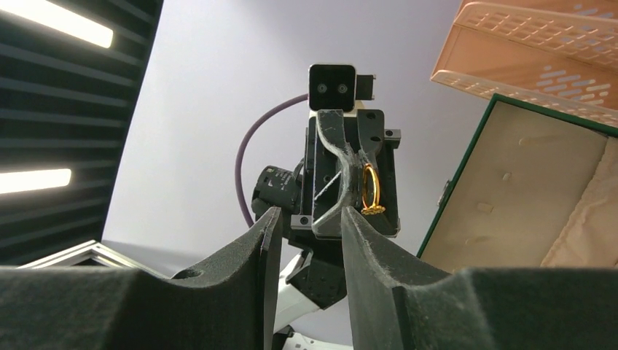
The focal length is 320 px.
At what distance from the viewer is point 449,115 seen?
64.8 cm

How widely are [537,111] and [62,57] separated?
2.617 metres

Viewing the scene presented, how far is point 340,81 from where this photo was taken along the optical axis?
275mm

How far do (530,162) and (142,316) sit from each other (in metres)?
0.372

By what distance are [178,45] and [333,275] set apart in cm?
69.7

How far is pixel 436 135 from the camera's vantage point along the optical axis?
65.9cm

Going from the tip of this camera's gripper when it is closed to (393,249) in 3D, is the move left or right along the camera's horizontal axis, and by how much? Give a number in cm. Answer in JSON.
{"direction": "right", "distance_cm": 2.5}

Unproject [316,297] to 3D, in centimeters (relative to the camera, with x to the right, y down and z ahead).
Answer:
(0.2, 13.2, 35.7)

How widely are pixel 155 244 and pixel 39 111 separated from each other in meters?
1.915

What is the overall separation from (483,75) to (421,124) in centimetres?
22.9

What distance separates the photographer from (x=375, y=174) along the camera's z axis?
0.501ft

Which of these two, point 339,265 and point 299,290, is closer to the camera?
point 339,265

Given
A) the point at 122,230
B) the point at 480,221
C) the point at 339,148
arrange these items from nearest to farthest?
the point at 339,148
the point at 480,221
the point at 122,230

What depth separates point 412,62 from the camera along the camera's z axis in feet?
2.128

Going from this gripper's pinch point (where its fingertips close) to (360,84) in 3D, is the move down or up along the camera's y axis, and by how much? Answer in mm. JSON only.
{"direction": "up", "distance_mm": 101}

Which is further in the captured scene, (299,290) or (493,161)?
(299,290)

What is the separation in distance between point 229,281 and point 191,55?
2.657 feet

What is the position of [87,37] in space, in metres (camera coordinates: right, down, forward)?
(-1.500, -0.943, 2.064)

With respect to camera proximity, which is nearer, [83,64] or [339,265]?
[339,265]

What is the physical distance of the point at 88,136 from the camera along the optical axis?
244.1cm

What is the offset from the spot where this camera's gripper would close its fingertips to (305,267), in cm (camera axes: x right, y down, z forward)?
(-0.8, 7.9, 19.1)

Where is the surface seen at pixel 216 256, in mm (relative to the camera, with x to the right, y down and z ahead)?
(-27, 21, 86)

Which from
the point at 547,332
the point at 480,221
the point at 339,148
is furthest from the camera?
the point at 480,221

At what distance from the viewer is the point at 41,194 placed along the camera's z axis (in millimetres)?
2309

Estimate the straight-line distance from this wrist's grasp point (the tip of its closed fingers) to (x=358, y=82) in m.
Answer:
0.171

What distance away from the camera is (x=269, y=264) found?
0.334 ft

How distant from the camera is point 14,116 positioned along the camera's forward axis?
75.98 inches
